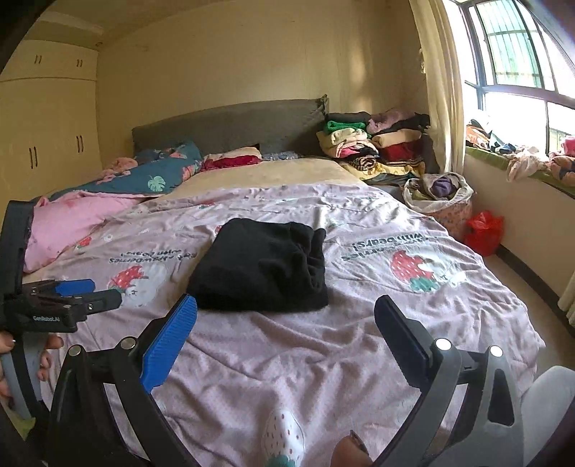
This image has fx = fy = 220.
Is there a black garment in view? Yes
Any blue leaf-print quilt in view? Yes
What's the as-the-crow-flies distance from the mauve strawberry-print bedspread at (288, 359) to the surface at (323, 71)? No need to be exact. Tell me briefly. Approximately 2.65 metres.
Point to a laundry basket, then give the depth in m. (440, 196), 1.21 metres
